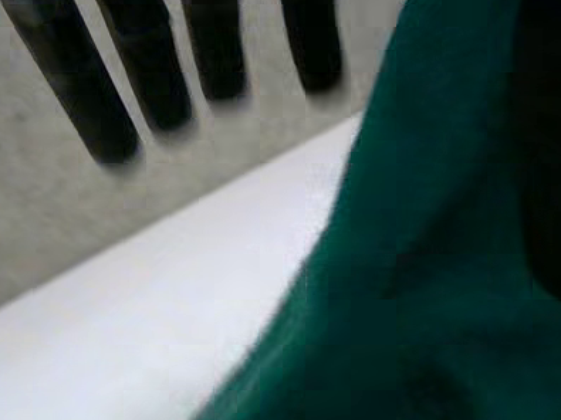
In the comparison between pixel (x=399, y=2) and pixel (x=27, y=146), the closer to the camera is pixel (x=27, y=146).
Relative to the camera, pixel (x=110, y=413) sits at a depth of 30.9cm.
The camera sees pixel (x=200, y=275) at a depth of 46.0cm.
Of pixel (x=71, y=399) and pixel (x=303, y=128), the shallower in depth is pixel (x=71, y=399).
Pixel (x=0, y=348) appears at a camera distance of 46.6cm.
